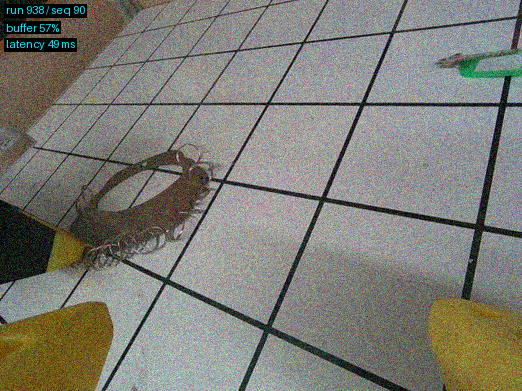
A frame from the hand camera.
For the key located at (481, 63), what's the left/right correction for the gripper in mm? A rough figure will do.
right 167
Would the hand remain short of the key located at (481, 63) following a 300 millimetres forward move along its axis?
no
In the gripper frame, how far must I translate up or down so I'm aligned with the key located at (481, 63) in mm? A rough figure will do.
up 56
